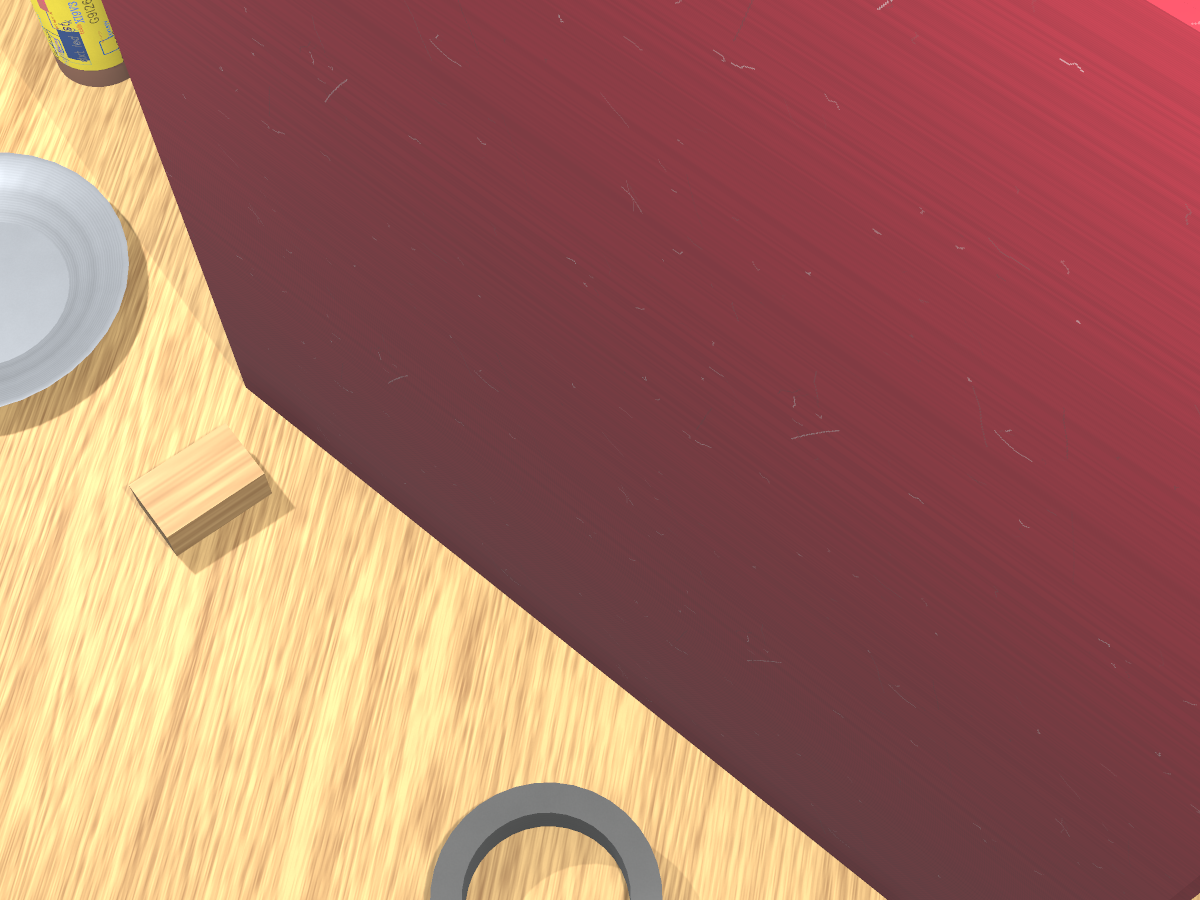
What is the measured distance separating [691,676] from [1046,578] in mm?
307

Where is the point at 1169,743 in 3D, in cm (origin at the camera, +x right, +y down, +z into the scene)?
(16.6, 8.5, 52.9)

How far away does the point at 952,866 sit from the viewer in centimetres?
74.1

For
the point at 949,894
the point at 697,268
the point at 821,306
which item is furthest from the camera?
the point at 949,894

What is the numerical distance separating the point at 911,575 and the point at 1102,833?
123 mm

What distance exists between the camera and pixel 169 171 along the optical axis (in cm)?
78.1

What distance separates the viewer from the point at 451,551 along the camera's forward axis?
91.7 centimetres

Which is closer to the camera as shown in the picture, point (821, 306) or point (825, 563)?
point (821, 306)

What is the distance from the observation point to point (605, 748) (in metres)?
0.87

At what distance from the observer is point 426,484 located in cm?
86.0

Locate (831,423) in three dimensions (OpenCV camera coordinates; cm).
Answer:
(6.7, -0.8, 52.8)

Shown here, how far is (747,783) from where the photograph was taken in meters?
0.86

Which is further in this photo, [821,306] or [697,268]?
[697,268]

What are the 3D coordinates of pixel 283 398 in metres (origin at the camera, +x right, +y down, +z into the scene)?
(-0.161, -0.026, 0.924)

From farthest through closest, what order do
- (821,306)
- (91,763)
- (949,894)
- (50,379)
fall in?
(50,379) > (91,763) > (949,894) > (821,306)

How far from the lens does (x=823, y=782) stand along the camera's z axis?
0.78m

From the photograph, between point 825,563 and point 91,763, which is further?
point 91,763

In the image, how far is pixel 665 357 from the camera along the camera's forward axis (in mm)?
573

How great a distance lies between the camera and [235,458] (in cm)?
91.5

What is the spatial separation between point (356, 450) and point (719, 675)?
0.777ft

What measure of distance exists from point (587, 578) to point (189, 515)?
0.23 metres

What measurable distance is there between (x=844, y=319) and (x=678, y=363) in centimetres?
9.9

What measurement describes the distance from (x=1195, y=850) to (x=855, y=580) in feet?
0.44
